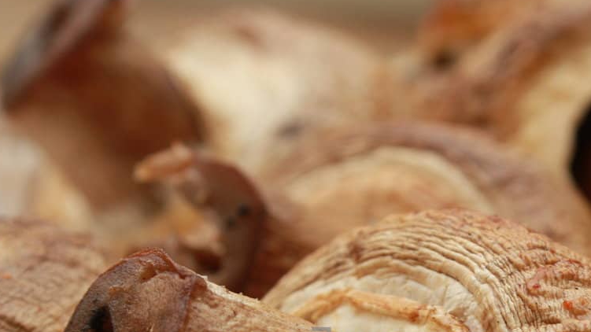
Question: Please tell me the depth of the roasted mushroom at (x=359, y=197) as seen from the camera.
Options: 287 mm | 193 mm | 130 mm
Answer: 193 mm

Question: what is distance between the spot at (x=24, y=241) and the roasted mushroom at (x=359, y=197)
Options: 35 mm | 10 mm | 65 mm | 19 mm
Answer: 35 mm

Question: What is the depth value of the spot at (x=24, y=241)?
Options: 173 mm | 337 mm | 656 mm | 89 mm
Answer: 173 mm

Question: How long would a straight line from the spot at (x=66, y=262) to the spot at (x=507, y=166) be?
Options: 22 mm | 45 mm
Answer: 45 mm

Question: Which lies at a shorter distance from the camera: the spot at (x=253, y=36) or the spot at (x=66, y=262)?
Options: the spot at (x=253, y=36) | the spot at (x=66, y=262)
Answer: the spot at (x=66, y=262)

